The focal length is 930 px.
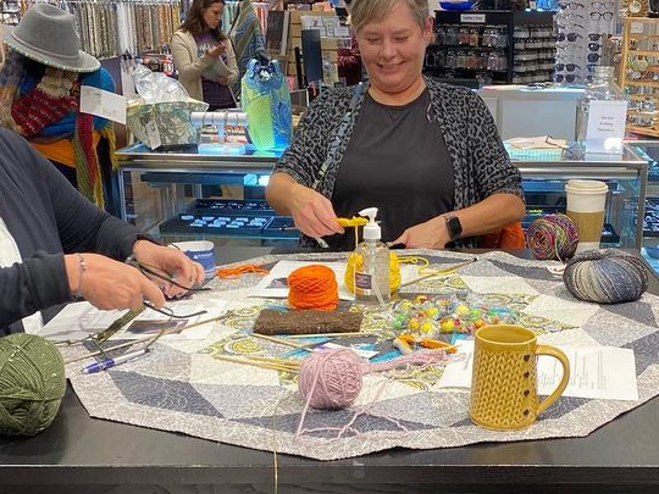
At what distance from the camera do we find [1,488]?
49.9 inches

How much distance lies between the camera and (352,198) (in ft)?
8.75

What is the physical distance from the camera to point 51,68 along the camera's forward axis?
3.75m

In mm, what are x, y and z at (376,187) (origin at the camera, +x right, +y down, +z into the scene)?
(134, -166, 2634)

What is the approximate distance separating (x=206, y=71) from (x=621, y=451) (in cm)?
576

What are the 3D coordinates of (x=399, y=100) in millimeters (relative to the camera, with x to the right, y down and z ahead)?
(203, -414, 2688)

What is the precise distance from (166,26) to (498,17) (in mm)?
7268

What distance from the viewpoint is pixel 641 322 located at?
5.56ft

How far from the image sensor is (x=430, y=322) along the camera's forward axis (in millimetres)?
1669

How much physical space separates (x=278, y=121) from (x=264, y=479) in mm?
2745

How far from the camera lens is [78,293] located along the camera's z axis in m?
1.58

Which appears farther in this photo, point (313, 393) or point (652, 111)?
point (652, 111)

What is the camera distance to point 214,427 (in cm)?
130

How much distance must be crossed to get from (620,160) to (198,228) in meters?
1.65

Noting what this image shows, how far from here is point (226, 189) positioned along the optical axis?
419cm

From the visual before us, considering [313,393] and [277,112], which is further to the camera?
[277,112]

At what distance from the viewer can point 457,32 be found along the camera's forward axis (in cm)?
459

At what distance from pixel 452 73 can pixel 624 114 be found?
124 centimetres

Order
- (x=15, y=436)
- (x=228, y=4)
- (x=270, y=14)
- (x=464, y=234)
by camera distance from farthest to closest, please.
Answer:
(x=228, y=4) > (x=270, y=14) > (x=464, y=234) > (x=15, y=436)

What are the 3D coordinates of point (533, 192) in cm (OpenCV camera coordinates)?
(80, -21, 359)

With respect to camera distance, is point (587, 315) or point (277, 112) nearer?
point (587, 315)

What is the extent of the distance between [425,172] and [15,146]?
1.07 meters

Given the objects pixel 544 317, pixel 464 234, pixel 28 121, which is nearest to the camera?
pixel 544 317
